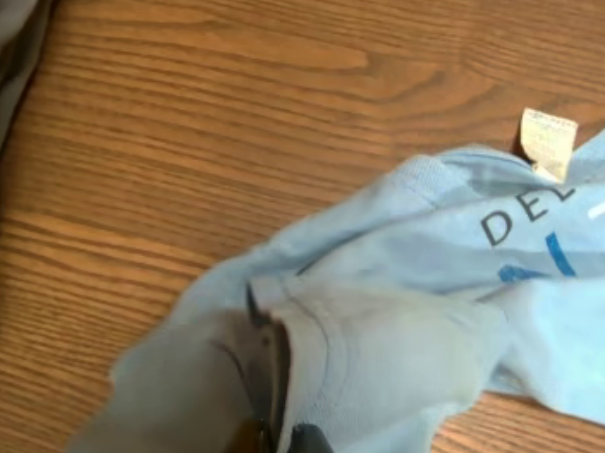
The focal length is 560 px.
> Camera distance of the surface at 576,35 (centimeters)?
29.7
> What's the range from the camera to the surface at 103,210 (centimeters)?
27.1
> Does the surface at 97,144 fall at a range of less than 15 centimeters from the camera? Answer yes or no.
No.
